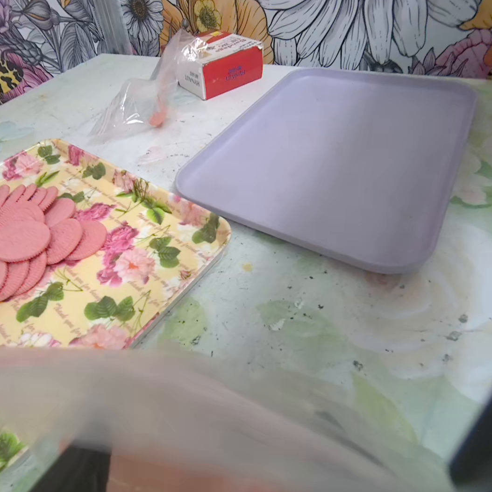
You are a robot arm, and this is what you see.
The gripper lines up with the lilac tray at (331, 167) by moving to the right.
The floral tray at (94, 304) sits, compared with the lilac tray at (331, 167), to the left in the photo.
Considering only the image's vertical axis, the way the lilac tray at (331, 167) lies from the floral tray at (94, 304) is up.
